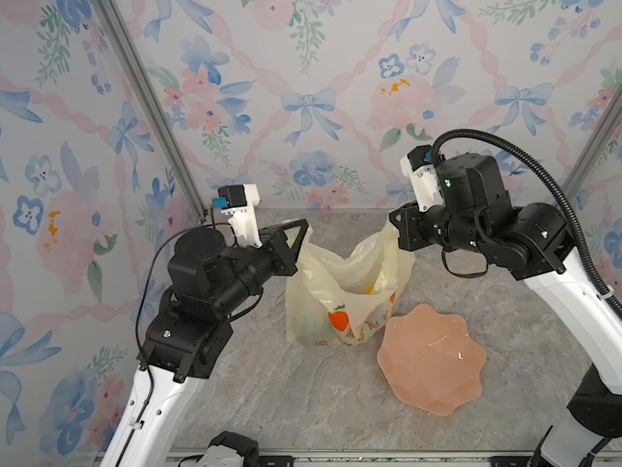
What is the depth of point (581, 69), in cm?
93.2
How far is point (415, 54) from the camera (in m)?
0.91
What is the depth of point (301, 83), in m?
0.96
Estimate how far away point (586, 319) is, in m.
0.42
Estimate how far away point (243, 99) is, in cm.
99.2
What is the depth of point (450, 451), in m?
0.80
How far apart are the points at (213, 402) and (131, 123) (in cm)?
69.9
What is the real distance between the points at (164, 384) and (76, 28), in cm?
74.6
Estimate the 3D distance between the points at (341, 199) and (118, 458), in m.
0.98
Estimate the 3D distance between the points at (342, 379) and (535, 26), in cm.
93.6
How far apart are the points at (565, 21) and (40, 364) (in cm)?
125.5
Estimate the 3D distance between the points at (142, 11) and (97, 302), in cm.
64.1
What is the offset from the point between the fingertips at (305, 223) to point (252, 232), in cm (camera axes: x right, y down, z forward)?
-6.3, 1.9, -8.7
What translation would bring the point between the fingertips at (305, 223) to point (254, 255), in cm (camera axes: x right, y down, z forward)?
-5.9, 5.3, -9.0
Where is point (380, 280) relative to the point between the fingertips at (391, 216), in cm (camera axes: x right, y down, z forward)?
-1.2, 12.1, 10.8
